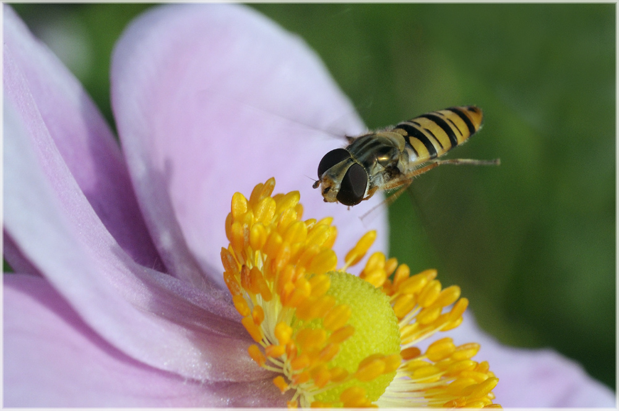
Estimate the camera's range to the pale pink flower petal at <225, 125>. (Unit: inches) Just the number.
2.1

